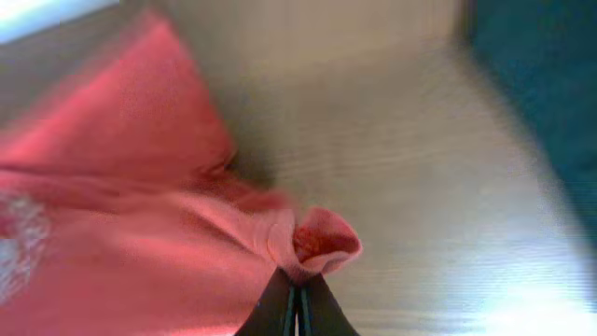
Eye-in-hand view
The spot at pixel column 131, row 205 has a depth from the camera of thirty-four centimetres.
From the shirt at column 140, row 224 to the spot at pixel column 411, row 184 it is twenty-nine centimetres.
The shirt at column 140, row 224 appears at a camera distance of thirty-three centimetres.
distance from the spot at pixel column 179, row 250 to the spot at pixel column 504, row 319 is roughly thirty-one centimetres
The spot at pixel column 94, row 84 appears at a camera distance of thirty-six centimetres.
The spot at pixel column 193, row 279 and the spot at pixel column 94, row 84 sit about twenty-six centimetres from each other.
